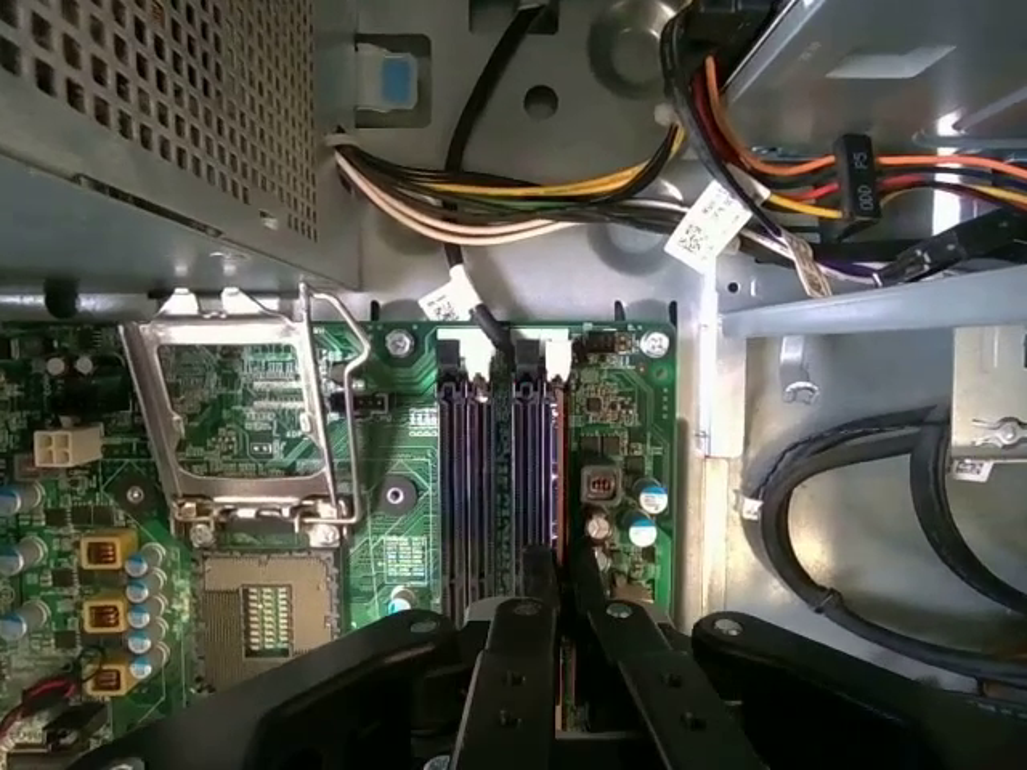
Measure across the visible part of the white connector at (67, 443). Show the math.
Physical size ≈ 1.1 cm
Opposite edges: (66, 429), (70, 468)
Apparent size = √((70 − 66)² + (468 − 429)²) = 39 px
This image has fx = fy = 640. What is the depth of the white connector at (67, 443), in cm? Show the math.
Distance = focal length × physical size / apparent size = 640 × 1.1 / 39 = 18.1 cm
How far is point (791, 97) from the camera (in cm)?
13.5
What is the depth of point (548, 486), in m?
0.163
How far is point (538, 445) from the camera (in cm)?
16.3
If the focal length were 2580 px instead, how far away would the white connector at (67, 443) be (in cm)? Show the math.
Distance = focal length × physical size / apparent size = 2580 × 1.1 / 39 = 72.8 cm
